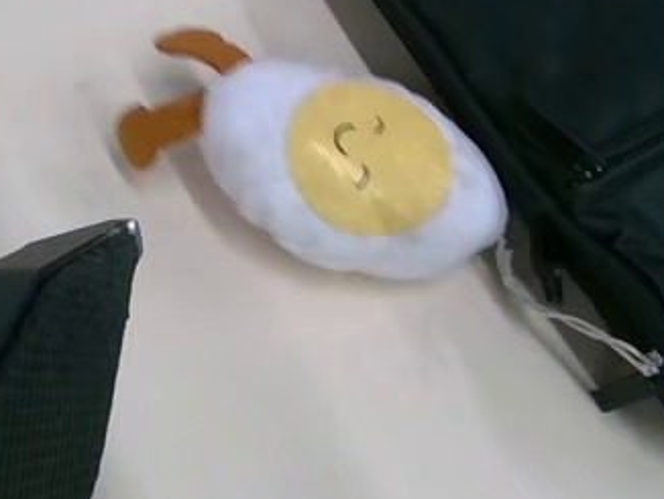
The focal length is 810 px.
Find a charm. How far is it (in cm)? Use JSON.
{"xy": [339, 165], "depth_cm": 22.3}
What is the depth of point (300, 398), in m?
0.227
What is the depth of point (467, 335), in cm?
24.3
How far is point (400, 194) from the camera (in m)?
0.226
